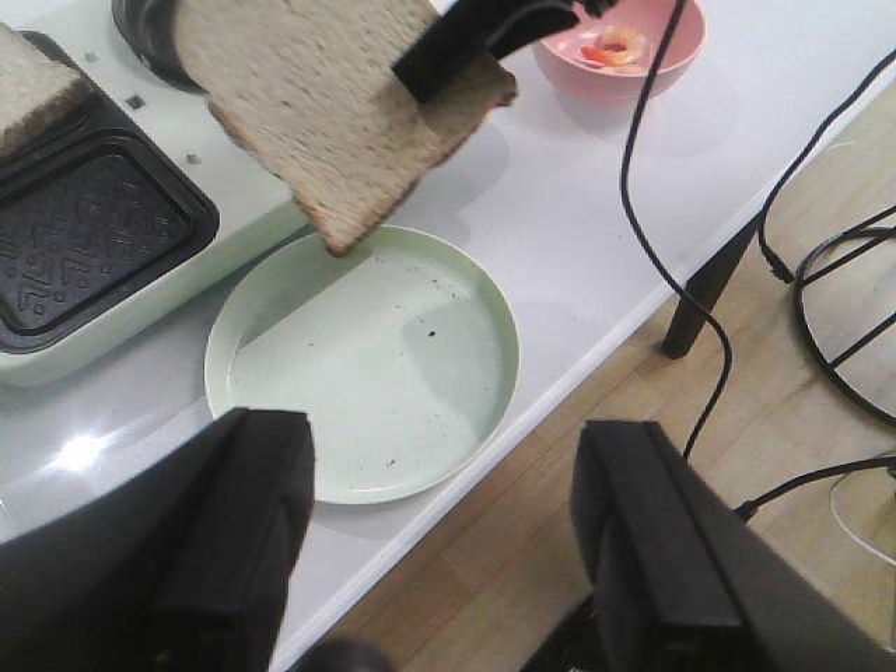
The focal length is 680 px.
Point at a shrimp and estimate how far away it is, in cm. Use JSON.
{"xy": [620, 45], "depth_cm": 56.8}
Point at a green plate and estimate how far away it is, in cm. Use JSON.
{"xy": [387, 342], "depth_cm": 42.7}
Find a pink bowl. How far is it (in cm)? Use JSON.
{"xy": [613, 87], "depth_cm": 49.2}
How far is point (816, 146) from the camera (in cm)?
53.5
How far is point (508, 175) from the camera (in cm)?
51.0
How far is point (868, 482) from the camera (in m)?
1.222
